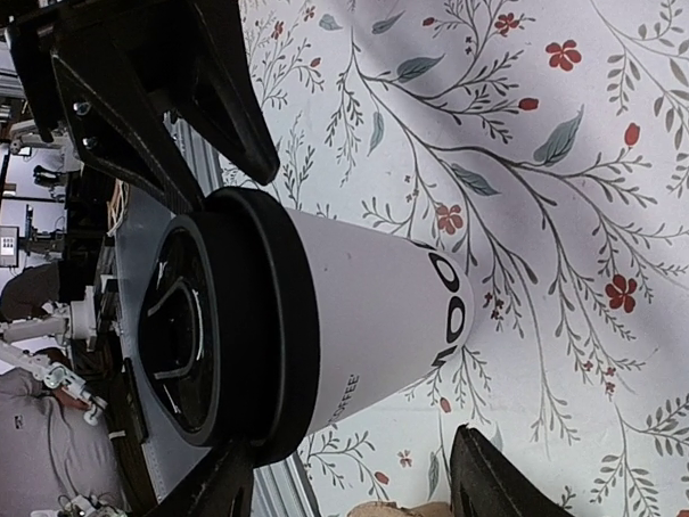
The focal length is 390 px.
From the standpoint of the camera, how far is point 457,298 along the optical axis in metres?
0.155

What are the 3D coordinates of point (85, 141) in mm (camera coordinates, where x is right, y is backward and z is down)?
(-106, -130, -48)

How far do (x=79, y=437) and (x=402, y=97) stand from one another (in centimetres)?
108.3

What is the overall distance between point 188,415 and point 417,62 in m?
0.202

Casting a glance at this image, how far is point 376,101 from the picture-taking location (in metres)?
0.218

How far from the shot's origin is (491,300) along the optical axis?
16.5 cm

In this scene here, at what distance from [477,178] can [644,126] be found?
0.080 meters

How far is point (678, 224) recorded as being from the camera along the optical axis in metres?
0.107

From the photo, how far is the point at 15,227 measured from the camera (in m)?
2.572

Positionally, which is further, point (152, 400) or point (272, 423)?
point (152, 400)

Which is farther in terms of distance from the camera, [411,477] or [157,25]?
[411,477]

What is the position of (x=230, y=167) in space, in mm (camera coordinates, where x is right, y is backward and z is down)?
(-107, -347, -84)

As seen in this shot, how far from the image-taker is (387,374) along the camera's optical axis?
0.386 ft

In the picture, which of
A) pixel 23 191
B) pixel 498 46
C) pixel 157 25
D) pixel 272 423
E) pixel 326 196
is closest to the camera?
pixel 272 423

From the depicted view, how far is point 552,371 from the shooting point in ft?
0.468

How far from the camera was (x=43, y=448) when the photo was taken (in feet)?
2.373

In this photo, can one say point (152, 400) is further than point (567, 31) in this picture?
Yes

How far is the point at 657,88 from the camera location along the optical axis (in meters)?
0.108

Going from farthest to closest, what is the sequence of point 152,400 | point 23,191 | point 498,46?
point 23,191, point 152,400, point 498,46

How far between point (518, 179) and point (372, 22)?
0.482 ft

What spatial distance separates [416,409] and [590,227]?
0.125 m

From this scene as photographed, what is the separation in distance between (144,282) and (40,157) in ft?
12.345

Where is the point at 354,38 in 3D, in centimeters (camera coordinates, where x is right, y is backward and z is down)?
(0.7, -23.1, -14.7)
